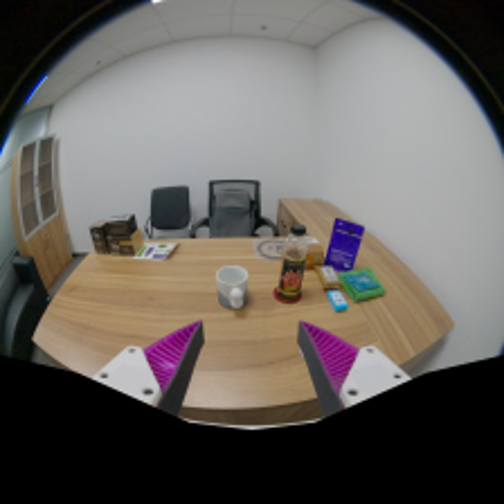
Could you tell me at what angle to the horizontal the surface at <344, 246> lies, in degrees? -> 80°
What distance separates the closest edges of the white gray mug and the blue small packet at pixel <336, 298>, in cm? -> 26.0 cm
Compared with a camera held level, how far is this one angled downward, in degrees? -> 30°
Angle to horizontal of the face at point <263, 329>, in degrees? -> 0°
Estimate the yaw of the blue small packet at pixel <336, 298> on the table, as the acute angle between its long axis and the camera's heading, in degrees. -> 1°
